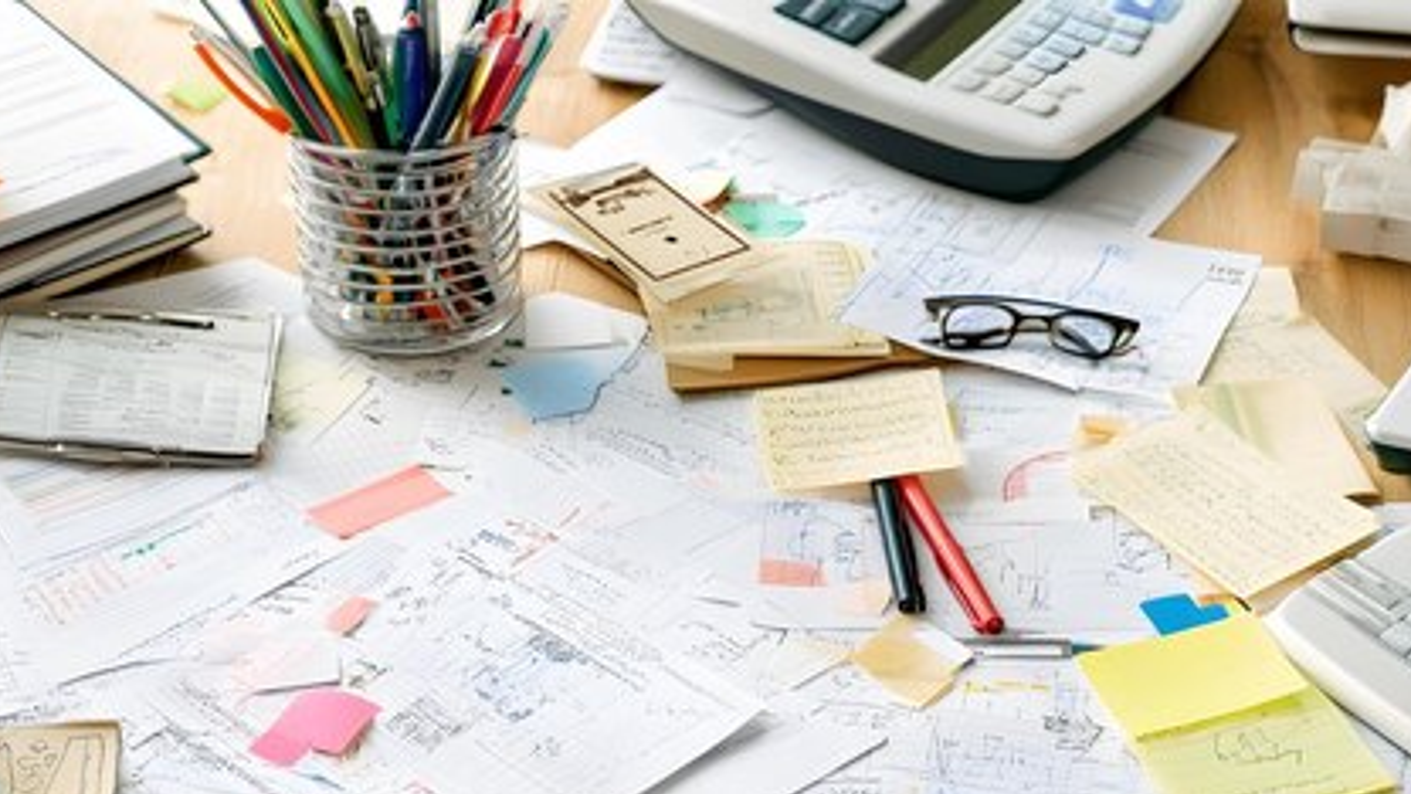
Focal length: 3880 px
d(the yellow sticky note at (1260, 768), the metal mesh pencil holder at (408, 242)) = 0.44 m
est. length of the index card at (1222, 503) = 0.12 m
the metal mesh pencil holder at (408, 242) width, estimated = 0.09 m
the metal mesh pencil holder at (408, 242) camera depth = 1.67 m
